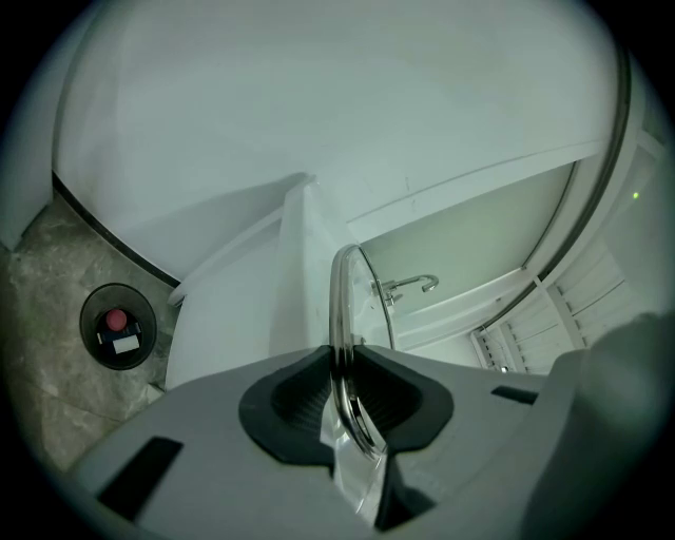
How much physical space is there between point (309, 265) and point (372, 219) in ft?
1.02

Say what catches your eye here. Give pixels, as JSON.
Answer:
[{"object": "round floor drain", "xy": [117, 325]}]

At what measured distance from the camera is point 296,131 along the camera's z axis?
0.24 metres

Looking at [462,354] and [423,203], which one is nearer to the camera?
[423,203]

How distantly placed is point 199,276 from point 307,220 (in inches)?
19.04

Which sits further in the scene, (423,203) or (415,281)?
(415,281)

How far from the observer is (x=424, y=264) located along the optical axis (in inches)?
35.87

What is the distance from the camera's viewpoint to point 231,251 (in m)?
0.37

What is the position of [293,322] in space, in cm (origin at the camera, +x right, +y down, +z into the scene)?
(-4.4, 5.1, 14.6)

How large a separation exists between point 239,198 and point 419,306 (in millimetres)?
1788

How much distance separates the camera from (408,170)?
32.9 centimetres

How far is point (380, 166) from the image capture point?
31.8 cm

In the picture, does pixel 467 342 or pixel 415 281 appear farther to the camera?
pixel 467 342

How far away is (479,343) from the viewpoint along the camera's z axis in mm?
3294

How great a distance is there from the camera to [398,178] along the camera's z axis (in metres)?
0.34

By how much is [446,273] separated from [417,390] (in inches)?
50.55

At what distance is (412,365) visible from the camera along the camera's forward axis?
7.4 centimetres

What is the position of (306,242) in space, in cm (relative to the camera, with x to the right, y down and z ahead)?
(-4.3, -3.6, 20.8)
